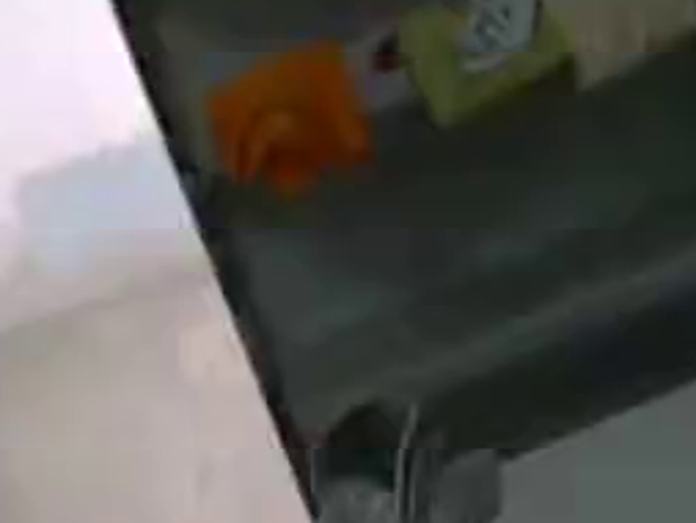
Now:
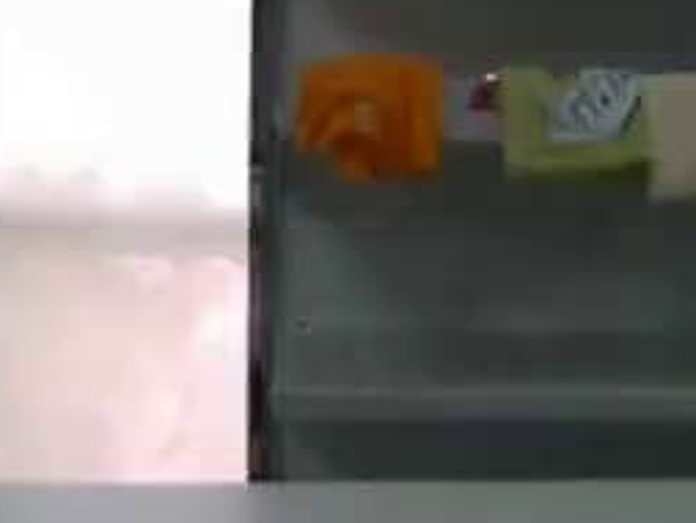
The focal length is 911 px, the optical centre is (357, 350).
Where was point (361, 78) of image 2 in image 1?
[263, 87]
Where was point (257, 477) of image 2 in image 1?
[314, 499]
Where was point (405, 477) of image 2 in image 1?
[453, 441]
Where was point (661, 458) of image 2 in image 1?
[684, 325]
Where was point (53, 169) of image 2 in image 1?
[0, 286]
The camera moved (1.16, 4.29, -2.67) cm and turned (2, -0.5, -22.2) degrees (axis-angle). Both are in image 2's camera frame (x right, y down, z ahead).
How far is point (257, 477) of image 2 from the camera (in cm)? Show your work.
Same point in image 1: (314, 499)
Lens distortion: small
With the camera's turn undone = (314, 499) rotated by (-2, 0.5, 22.2) degrees = (262, 505)
Shift in y = 505 - 477 = 28 px
Pixels from centre = 505 - 350 = 155 px
Depth = (focal length * move down - pixels from centre * move ahead) / shift = (911 * 4.29 - 155 * (-2.67)) / 28 = (3908.19 - (-413.85)) / 28 = 4322.04 / 28 = 154.4 cm
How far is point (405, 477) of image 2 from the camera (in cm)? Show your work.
Same point in image 1: (453, 441)
Lens distortion: small
With the camera's turn undone = (453, 441) rotated by (-2, 0.5, 22.2) degrees = (413, 504)
Shift in y = 504 - 477 = 27 px
Pixels from centre = 504 - 350 = 154 px
Depth = (focal length * move down - pixels from centre * move ahead) / shift = (911 * 4.29 - 154 * (-2.67)) / 27 = (3908.19 - (-411.18)) / 27 = 4319.37 / 27 = 160.0 cm
